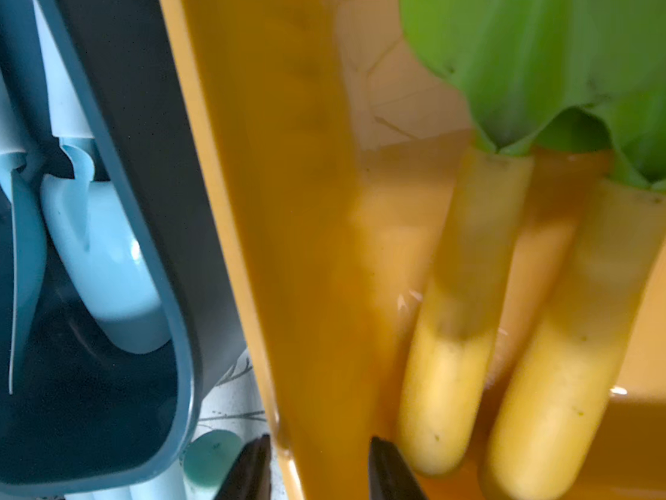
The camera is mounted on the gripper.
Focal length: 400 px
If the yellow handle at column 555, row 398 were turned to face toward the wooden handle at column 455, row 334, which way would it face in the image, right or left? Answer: Left
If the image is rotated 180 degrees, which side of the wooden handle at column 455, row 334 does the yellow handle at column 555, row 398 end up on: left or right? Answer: Left
